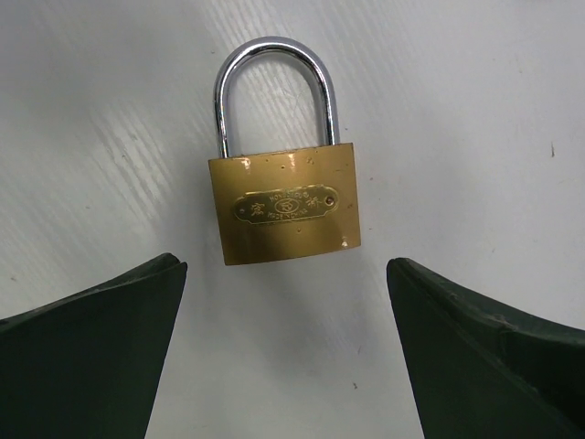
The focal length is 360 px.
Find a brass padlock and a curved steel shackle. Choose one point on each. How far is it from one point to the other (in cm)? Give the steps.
Brass padlock: pixel (287, 203), depth ≈ 16.3 cm
Curved steel shackle: pixel (265, 45), depth ≈ 16.0 cm
Offset across the image ≈ 7.2 cm
Depth offset = 16.3 - 16.0 = 0.3 cm
Total distance = sqrt(offset across the image^2 + depth offset^2) = sqrt(7.2^2 + 0.3^2) = 7.2 cm
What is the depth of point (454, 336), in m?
0.091
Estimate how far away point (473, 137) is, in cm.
18.4
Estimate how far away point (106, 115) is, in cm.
16.1
